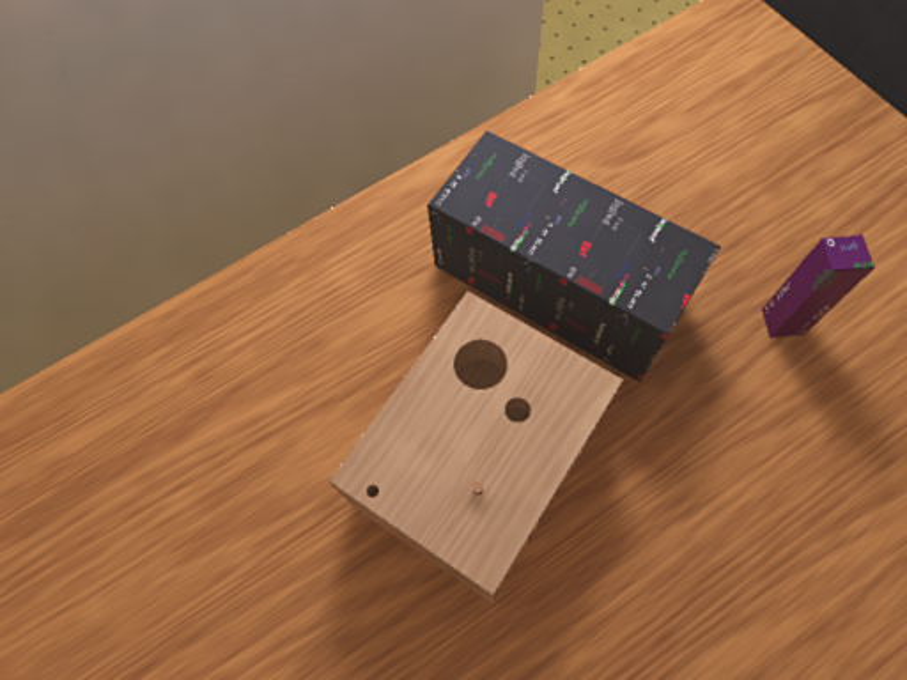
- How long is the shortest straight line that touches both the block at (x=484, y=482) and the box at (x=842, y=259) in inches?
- 5.3 inches
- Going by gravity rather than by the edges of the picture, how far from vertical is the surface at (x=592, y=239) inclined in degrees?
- 90°
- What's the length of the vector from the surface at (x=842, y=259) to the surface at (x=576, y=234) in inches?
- 6.0 inches
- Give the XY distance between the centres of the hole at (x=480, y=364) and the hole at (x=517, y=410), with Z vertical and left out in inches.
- 1.4 inches
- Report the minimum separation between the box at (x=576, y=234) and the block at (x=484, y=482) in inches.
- 1.4 inches
